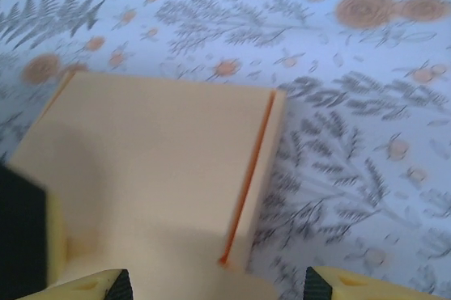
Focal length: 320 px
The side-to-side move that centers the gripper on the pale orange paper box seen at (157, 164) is 3.1 centimetres left.
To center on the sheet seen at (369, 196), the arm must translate right.
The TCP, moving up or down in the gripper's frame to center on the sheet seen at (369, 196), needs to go 2.2 centimetres down.
